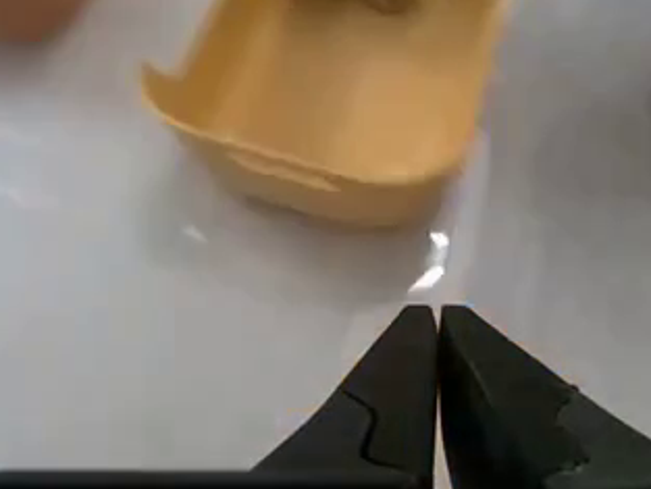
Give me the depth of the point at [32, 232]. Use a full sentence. From the lens, the point at [32, 232] is about 35.2 cm away.
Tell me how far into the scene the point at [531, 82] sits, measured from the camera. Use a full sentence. The depth of the point at [531, 82] is 37.6 cm.
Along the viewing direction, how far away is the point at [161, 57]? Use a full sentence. The photo places the point at [161, 57] at a depth of 38.9 cm.
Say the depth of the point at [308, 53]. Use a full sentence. The range from the camera to the point at [308, 53] is 38.3 cm.
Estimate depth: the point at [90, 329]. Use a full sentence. From the lens, the point at [90, 329] is about 33.2 cm away.
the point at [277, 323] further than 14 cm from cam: yep
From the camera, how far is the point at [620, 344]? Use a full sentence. The distance between the lens and the point at [620, 344] is 31.9 cm.
